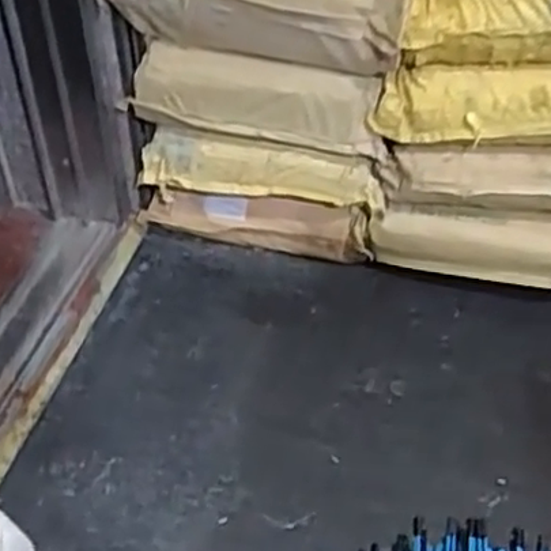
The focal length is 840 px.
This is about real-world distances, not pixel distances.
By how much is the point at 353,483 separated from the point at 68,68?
83.2 centimetres

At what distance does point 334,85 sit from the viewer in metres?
1.380

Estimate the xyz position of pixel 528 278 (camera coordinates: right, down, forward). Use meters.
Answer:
(0.419, 0.007, 1.409)

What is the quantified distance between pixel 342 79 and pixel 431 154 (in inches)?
7.14

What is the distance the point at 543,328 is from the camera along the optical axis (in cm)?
141.8

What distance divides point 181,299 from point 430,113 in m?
0.517

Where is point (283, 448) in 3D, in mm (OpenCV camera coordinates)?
(12, 255, 1218)

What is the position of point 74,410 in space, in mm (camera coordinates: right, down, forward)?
(-317, 212, 1301)

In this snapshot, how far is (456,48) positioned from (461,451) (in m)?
0.585

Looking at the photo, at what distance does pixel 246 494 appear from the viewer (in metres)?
1.168

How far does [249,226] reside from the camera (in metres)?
1.518

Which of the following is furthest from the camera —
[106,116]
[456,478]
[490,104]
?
[106,116]

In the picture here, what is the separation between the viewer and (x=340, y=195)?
4.670 ft

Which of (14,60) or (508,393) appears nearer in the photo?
(508,393)

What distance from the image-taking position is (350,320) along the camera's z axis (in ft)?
4.924

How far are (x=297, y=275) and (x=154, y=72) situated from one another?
0.419 metres

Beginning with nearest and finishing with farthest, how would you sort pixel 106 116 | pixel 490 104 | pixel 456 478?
pixel 456 478, pixel 490 104, pixel 106 116

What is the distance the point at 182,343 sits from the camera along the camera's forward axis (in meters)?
1.375

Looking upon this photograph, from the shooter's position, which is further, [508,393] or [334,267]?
[334,267]

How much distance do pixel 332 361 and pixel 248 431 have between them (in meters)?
0.189

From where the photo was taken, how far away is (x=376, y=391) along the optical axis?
50.92 inches

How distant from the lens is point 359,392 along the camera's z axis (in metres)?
1.292

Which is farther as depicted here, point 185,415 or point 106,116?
point 106,116
